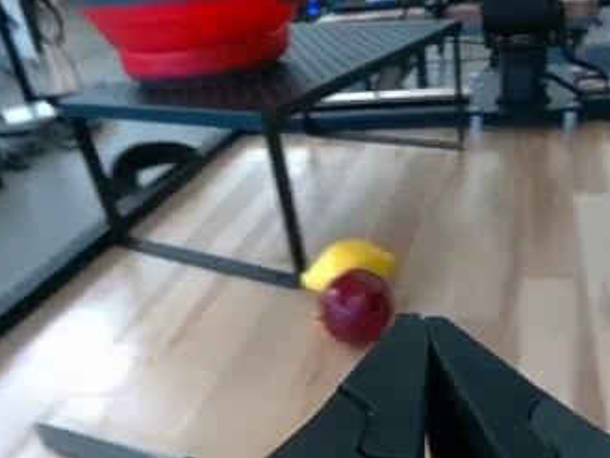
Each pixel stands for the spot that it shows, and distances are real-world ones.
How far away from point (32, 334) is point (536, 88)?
58.5cm

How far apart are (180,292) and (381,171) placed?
0.278 m

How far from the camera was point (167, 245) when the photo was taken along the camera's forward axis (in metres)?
0.561

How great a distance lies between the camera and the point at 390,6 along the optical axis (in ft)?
7.237

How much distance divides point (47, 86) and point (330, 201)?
13.293ft

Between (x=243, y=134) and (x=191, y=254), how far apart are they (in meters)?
0.354

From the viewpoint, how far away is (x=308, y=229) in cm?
55.5

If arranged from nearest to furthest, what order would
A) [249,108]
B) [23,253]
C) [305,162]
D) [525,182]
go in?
1. [249,108]
2. [525,182]
3. [305,162]
4. [23,253]

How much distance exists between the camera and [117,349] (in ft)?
1.394

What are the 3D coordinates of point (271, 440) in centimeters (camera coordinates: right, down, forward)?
(-1.7, 11.3, 32.0)

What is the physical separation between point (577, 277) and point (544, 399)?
1.242ft

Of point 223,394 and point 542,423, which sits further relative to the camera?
point 223,394

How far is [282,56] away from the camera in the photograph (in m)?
0.513

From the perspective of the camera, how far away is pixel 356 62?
1.624ft

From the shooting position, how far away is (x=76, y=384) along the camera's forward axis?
1.296 feet

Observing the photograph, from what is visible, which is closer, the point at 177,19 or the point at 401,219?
the point at 177,19

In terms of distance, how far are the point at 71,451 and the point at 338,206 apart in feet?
1.088

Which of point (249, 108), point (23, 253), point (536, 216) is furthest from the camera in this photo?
point (23, 253)

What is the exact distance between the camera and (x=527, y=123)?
2.355 ft

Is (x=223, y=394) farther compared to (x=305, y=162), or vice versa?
(x=305, y=162)

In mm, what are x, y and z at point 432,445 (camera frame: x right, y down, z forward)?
(20, 34, 90)

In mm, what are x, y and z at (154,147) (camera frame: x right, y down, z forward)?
(-167, -92, 704)

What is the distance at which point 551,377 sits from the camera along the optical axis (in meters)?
0.323
